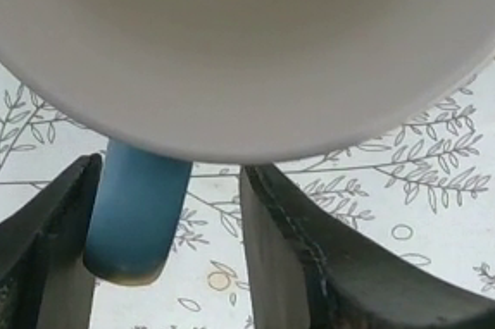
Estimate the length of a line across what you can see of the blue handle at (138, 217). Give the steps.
Actual span: about 1.4 cm
Edges: (94, 206), (176, 227)
Apparent span = sqrt((176 - 94)^2 + (227 - 206)^2) = 85 px
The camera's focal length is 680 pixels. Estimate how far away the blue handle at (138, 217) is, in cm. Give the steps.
Distance from the camera = focal length * actual span / apparent span = 680 * 1.4 / 85 = 11.2 cm
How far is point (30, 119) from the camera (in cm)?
21.3
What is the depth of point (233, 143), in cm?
8.7
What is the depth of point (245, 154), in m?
0.087
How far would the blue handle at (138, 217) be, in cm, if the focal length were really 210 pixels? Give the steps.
Distance from the camera = focal length * actual span / apparent span = 210 * 1.4 / 85 = 3.5 cm
